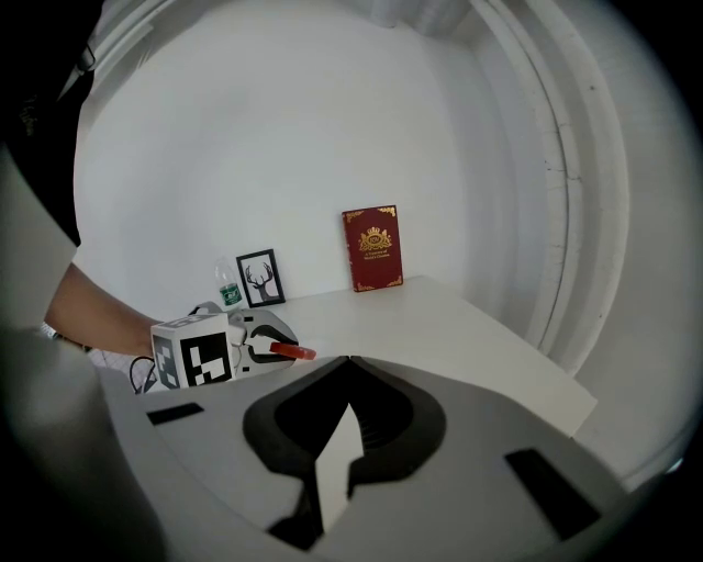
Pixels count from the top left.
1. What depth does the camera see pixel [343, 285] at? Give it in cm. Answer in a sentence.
From the lens, pixel [343, 285] is about 61.3 cm away.
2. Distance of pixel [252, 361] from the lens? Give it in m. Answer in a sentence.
The estimated depth of pixel [252, 361] from the camera is 0.192 m.
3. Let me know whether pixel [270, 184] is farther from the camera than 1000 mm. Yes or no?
no
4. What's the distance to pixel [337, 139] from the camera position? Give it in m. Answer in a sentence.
Looking through the camera, pixel [337, 139] is about 0.472 m away.
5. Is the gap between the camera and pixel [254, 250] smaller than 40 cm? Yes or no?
no
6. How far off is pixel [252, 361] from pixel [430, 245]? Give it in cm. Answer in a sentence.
The straight-line distance between pixel [430, 245] and pixel [252, 361] is 63.7 cm.
